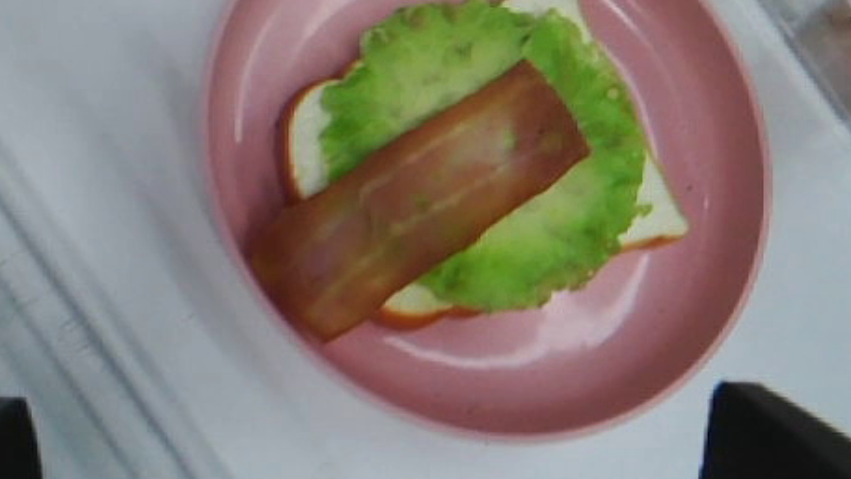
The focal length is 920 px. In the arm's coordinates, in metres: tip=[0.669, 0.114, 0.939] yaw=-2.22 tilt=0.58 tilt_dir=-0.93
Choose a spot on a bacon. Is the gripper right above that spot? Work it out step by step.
Bacon: pixel (343, 248)
Going straight down, the gripper lands at: (244, 412)
Gap right in the picture ≈ 0.027 m
Gap up in the picture ≈ 0.053 m
Picture right, in the arm's axes = (cos(yaw), sin(yaw)) = (cos(-2.22), sin(-2.22)) = (-0.605, -0.797)
Picture up, in the arm's axes = (-sin(yaw), cos(yaw)) = (0.797, -0.605)
Move = gap right × picture right + gap up × picture up = 0.027 × (-0.605, -0.797) + 0.053 × (0.797, -0.605) = (0.026, -0.054) m
New position = tip + move = (0.669, 0.114) + (0.026, -0.054) = (0.695, 0.060) m
Length of the move = √(0.026² + (-0.054)²) = 0.060 m
Lined up (within 0.02 m)? 0.060 ≥ 0.02, so no
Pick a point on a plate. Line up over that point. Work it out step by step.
Plate: pixel (576, 364)
Going straight down, the gripper lands at: (244, 412)
Gap right in the picture ≈ 0.119 m
Gap up in the picture ≈ 0.019 m
Picture right, in the arm's axes = (cos(yaw), sin(yaw)) = (cos(-2.22), sin(-2.22)) = (-0.605, -0.797)
Picture up, in the arm's axes = (-sin(yaw), cos(yaw)) = (0.797, -0.605)
Move = gap right × picture right + gap up × picture up = 0.119 × (-0.605, -0.797) + 0.019 × (0.797, -0.605) = (-0.057, -0.106) m
New position = tip + move = (0.669, 0.114) + (-0.057, -0.106) = (0.612, 0.008) m
Length of the move = √((-0.057)² + (-0.106)²) = 0.120 m
Lined up before the move (within 0.02 m)? 0.120 ≥ 0.02, so no
